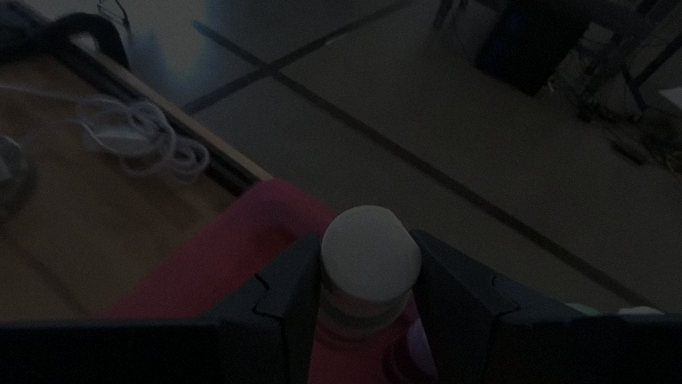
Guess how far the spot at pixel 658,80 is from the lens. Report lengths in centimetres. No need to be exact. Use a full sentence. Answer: The picture puts the spot at pixel 658,80 at a depth of 259 cm.
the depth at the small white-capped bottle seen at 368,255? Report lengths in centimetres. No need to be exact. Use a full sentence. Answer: The small white-capped bottle seen at 368,255 has a depth from the camera of 9 cm.
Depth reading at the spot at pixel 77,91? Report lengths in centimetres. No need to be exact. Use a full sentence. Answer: The spot at pixel 77,91 appears at a camera distance of 35 cm.
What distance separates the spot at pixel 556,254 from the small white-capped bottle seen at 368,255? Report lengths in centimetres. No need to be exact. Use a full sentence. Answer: The distance of the spot at pixel 556,254 from the small white-capped bottle seen at 368,255 is about 170 cm.
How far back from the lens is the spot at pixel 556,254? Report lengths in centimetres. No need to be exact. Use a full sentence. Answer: Looking through the camera, the spot at pixel 556,254 is about 149 cm away.
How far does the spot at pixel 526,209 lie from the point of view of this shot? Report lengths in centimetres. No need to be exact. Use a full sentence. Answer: From the look of it, the spot at pixel 526,209 is 162 cm from the camera.
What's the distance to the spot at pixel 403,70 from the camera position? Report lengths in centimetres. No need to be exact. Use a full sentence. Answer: The depth at the spot at pixel 403,70 is 217 cm.
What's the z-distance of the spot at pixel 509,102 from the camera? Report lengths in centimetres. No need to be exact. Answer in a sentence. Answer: The distance from the camera to the spot at pixel 509,102 comes out to 218 cm.
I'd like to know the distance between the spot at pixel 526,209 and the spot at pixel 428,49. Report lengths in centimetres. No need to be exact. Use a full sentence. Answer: The Euclidean distance from the spot at pixel 526,209 to the spot at pixel 428,49 measures 134 cm.
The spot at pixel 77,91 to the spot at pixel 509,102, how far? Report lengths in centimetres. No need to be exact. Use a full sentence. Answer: From the spot at pixel 77,91 to the spot at pixel 509,102 it is 231 cm.
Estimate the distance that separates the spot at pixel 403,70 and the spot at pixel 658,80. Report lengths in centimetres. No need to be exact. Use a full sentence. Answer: Measured point to point, the spot at pixel 403,70 and the spot at pixel 658,80 are 205 cm apart.
